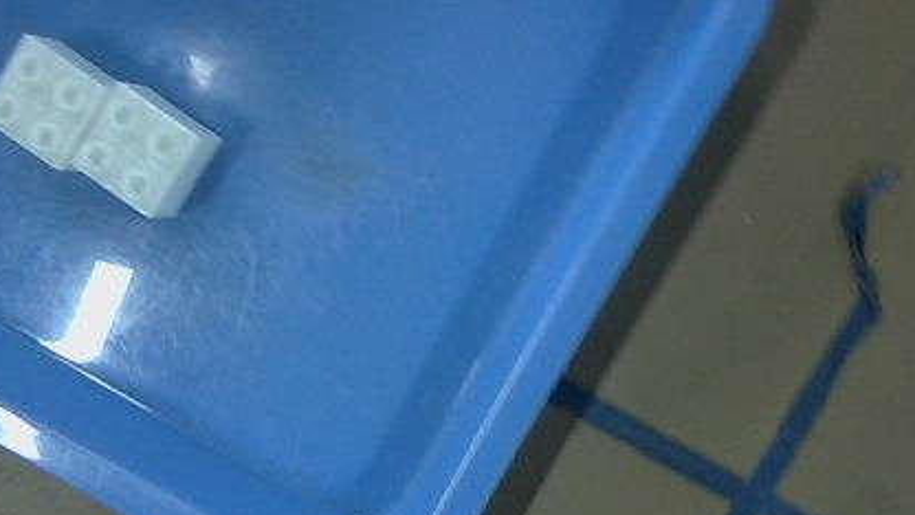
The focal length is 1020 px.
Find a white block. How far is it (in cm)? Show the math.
Location: (47, 95)
Edges: (21, 144), (71, 53)
Size in the image = sqrt((71 - 21)^2 + (144 - 53)^2) = 104 px
Real size ≈ 3.4 cm
Depth = focal length * real size / size in the image = 1020 * 3.4 / 104 = 33.3 cm
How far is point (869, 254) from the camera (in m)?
0.34
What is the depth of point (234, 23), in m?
0.34
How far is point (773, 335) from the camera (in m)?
0.34
